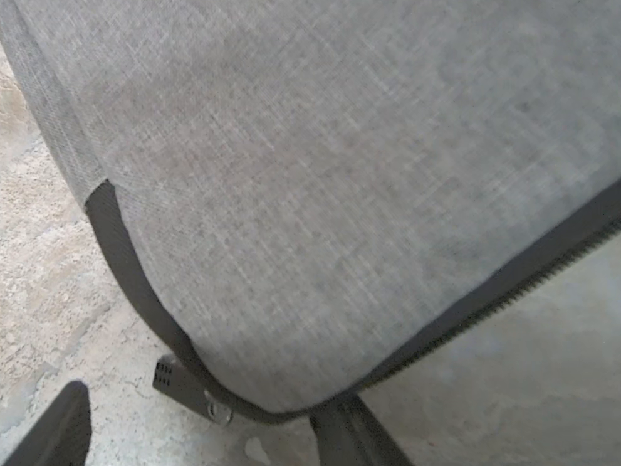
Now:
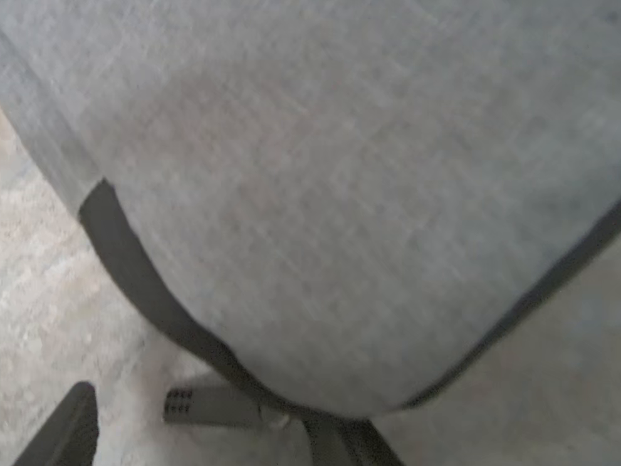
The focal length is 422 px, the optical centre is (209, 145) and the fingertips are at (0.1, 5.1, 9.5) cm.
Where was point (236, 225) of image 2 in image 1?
[201, 231]
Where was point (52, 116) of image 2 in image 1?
[70, 121]
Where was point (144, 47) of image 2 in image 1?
[151, 75]
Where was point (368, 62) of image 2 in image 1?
[329, 114]
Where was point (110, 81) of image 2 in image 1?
[120, 99]
